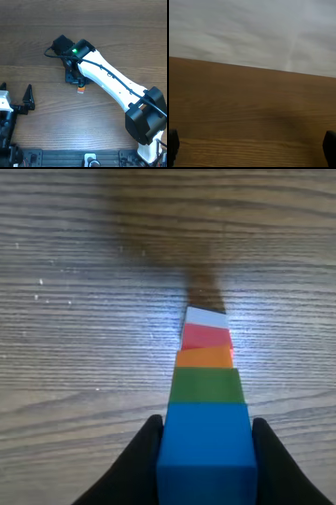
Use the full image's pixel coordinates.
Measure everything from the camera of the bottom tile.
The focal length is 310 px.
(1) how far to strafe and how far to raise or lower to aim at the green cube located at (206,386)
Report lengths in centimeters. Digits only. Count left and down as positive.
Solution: 0.0, -0.8
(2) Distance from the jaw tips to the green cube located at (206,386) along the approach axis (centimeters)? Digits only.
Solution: 1.5
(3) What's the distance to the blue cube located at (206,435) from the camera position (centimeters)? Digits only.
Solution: 8.4
